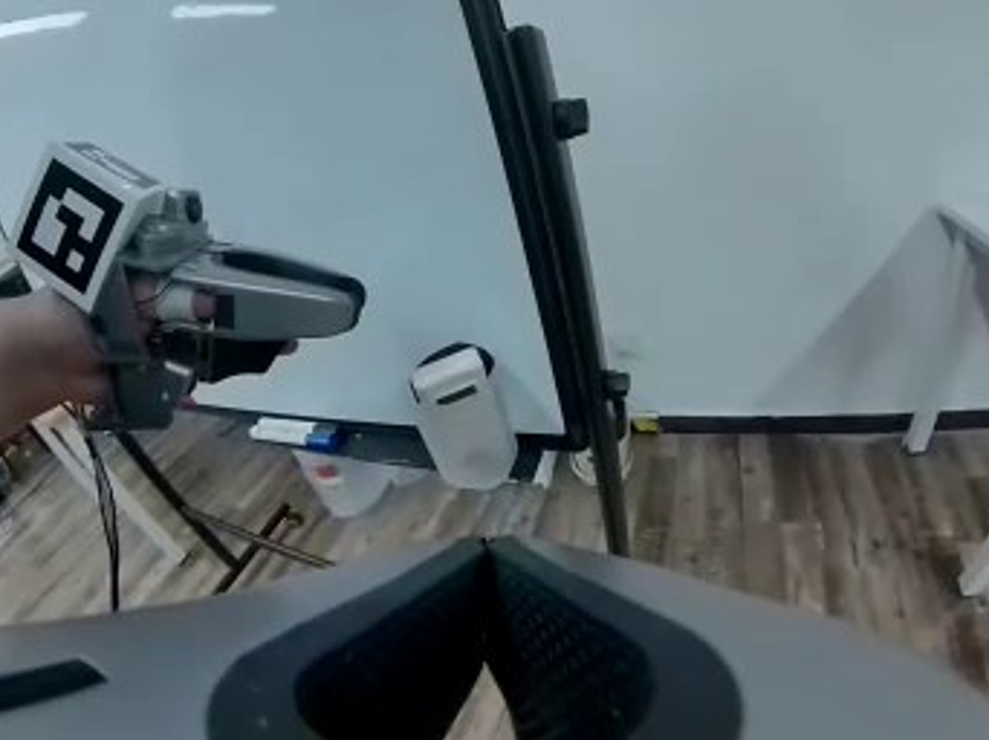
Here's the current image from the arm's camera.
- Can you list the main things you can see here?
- Whiteboard on a stand, markers, hand-held gripper, white container, wood-look floor
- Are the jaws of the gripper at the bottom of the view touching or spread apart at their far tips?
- The far tips of the jaws are closed together.
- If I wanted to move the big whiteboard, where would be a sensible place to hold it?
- By its dark frame
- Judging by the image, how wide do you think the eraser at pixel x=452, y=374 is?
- Around 67 millimeters across.
